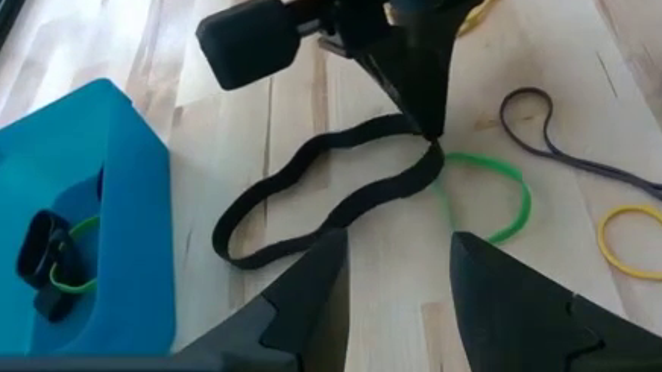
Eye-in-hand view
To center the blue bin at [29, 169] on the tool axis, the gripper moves 25.4 centimetres left and 7.0 centimetres down.
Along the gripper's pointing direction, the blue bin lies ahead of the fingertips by 24.3 centimetres.
